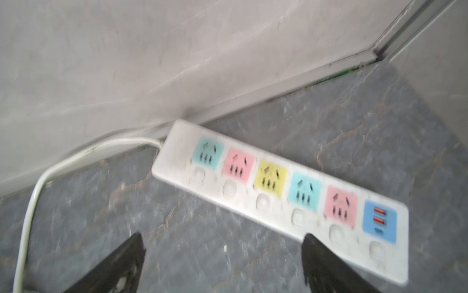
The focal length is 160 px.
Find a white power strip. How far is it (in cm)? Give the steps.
Pixel: (298, 200)
Endpoints: (165, 141), (408, 247)
Size in the image = sqrt((408 - 165)**2 + (247 - 141)**2) = 265 px
True size ~ 30.2 cm
Distance = focal length * true size / size in the image = 160 * 30.2 / 265 = 18.2 cm
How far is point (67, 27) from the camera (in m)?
0.12
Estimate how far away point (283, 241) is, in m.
0.20
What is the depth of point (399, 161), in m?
0.23
